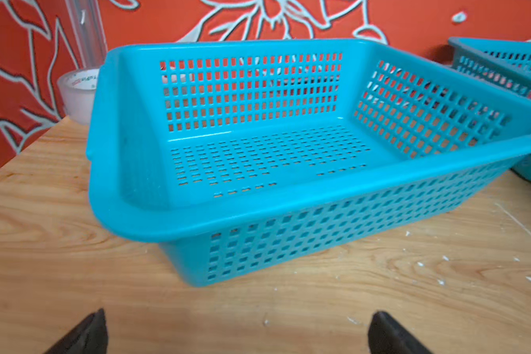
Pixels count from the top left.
gripper cam: up or down to line up with the empty teal basket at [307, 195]?

Head up to aim at the empty teal basket.

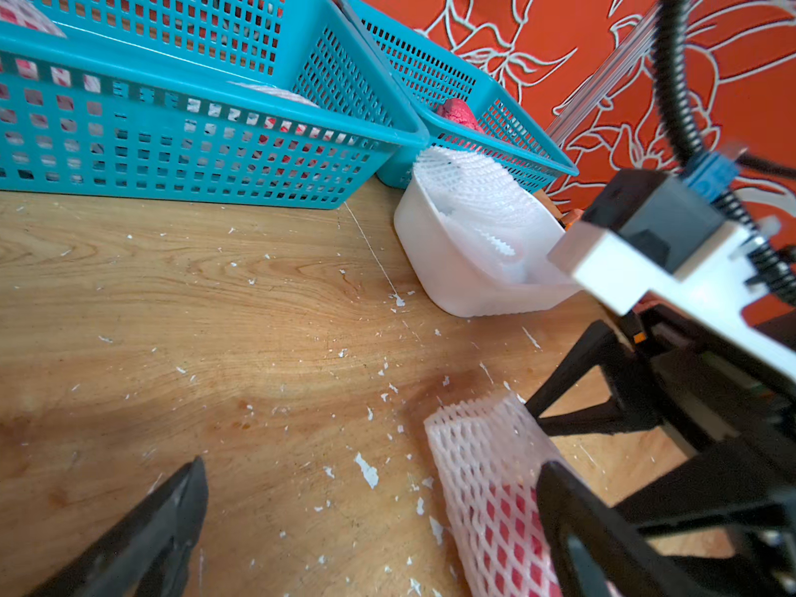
gripper cam: up or down to line up with the netted apple at [491, 485]?

Head down to aim at the netted apple at [491, 485].

